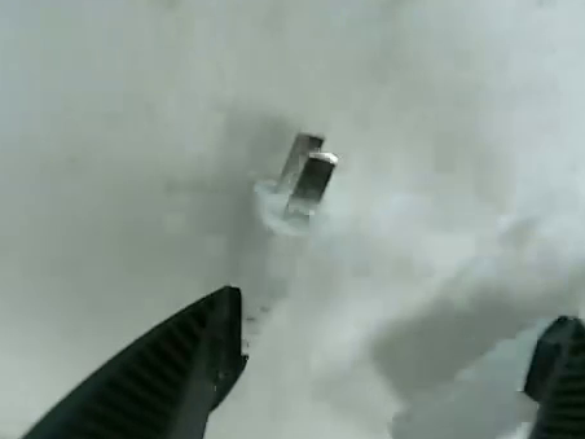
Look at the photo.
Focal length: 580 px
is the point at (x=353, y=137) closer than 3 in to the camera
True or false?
false
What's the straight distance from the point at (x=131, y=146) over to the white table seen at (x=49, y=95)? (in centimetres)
2.2
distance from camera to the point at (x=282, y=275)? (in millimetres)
153
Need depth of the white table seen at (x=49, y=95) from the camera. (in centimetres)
13.8
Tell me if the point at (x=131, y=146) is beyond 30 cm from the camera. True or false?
false
